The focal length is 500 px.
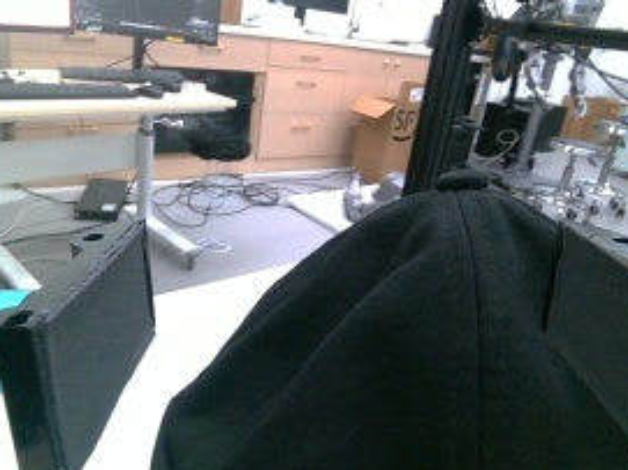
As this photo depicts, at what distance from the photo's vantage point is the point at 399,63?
3.555 m

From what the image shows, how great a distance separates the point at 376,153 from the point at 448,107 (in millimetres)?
1772

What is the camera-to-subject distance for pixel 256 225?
243.2 centimetres

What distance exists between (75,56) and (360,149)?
177.5cm

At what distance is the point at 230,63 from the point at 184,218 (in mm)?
1011

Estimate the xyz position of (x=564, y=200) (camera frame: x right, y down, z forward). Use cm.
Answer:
(170.6, -23.9, 346.9)

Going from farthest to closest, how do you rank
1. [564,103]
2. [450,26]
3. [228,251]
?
[564,103]
[228,251]
[450,26]

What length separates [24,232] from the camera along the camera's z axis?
2037 mm

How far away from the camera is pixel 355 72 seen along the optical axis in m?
3.361

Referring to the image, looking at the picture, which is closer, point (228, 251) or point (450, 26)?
point (450, 26)

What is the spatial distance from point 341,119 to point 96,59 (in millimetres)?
1626

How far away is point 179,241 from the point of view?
79.50 inches

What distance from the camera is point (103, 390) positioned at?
8.1cm

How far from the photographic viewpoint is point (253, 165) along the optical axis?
317.8cm

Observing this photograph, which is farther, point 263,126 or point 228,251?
point 263,126

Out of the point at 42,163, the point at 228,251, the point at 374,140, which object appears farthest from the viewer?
the point at 374,140

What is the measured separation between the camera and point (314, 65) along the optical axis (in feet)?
10.323

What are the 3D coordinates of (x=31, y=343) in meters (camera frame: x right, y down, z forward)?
(-0.037, 0.014, 0.064)

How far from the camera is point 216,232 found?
2.296 meters

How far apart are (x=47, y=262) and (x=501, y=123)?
3239 mm

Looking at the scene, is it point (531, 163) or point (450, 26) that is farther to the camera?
point (531, 163)

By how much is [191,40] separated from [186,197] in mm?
956

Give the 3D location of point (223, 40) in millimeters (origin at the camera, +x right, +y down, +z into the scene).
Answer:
(-502, -1081, 2746)
